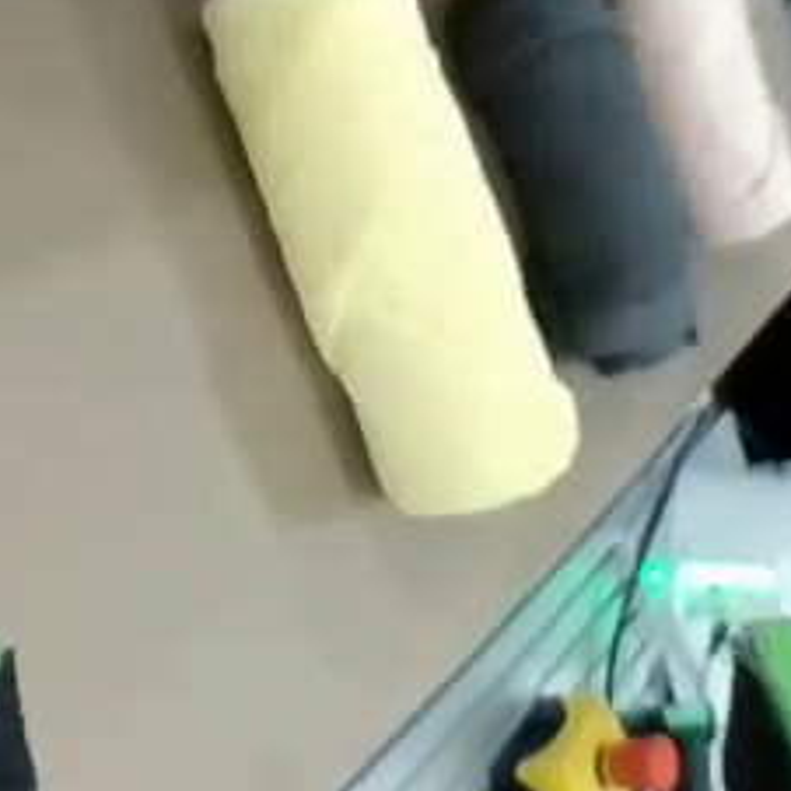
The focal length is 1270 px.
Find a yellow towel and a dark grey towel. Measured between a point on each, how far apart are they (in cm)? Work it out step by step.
Yellow towel: at (348, 117), depth ≈ 43.7 cm
Dark grey towel: at (537, 47), depth ≈ 56.2 cm
Offset across the image ≈ 9.9 cm
Depth offset = 56.2 − 43.7 = 12.5 cm
Total distance = √(offset across the image² + depth offset²) = √(9.9² + 12.5²) = 15.9 cm
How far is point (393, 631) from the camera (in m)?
0.498
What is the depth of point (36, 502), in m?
0.379
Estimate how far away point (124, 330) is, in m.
0.418
